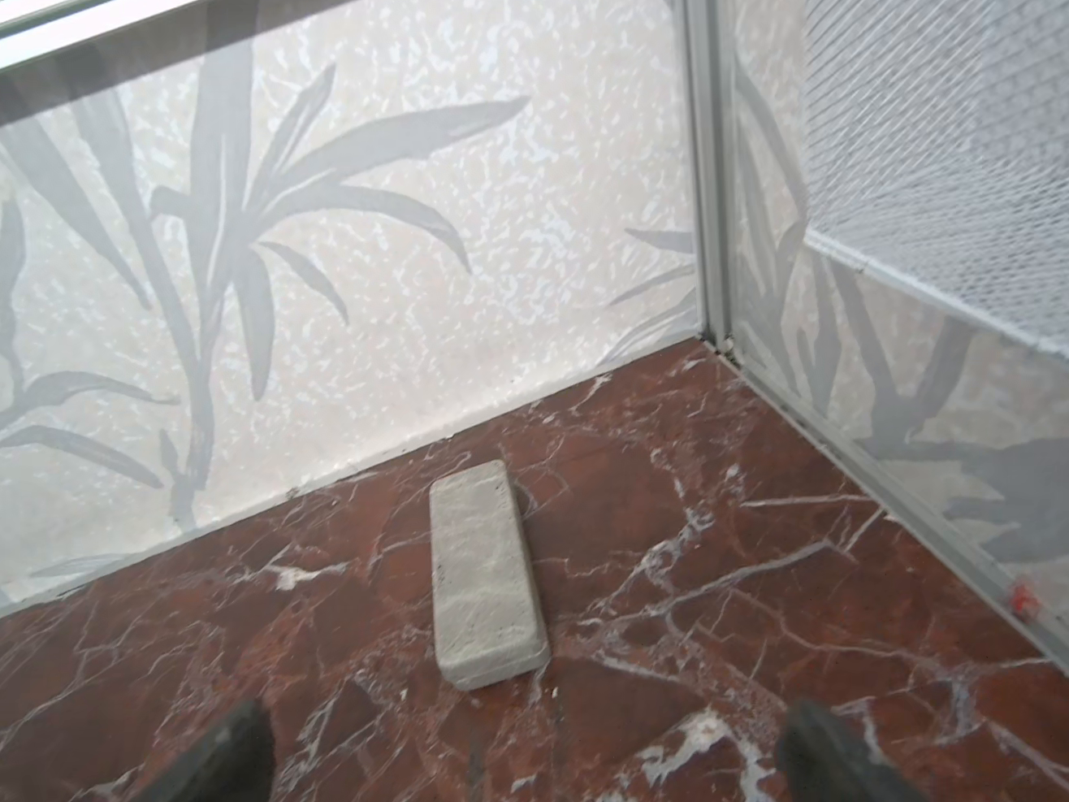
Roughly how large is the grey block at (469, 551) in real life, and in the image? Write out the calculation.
Physical size ≈ 15.7 cm
Edges: (452, 475), (499, 680)
Size in the image = √((499 - 452)² + (680 - 475)²) = 210 px
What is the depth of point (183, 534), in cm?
58.5
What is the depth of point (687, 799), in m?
0.28
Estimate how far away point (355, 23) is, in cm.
41.5
